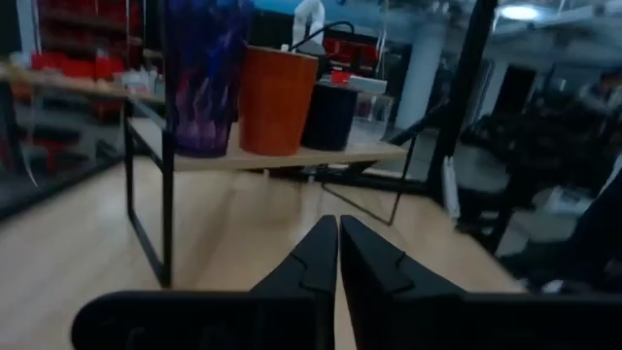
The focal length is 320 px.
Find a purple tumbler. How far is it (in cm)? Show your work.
Position in the image: (208, 23)
Opposite edges: (166, 78), (239, 78)
Apparent span = 239 − 166 = 73 px
Physical span ≈ 6.8 cm
Depth = focal length × physical span ÷ apparent span = 320 × 6.8 ÷ 73 = 29.8 cm
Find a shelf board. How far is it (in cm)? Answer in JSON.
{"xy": [374, 150], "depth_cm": 50.7}
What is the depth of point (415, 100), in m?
4.181
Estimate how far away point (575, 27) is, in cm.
302.7
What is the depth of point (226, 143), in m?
0.347
